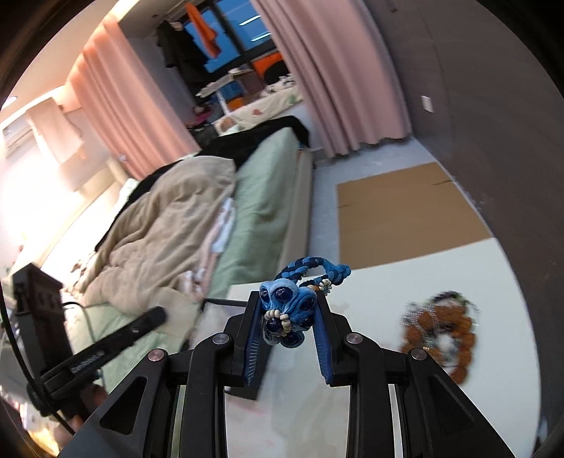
1. Which one is more distant from the lens: the point at (395,144) or the point at (192,188)?
The point at (395,144).
2. What's the z-distance of the point at (177,145) from the camera?
Roughly 1.62 m.
3. When you look at this photo, can you tell me which of the two, the point at (329,110) or the point at (110,164), is positioned farther away from the camera that took it?
The point at (110,164).
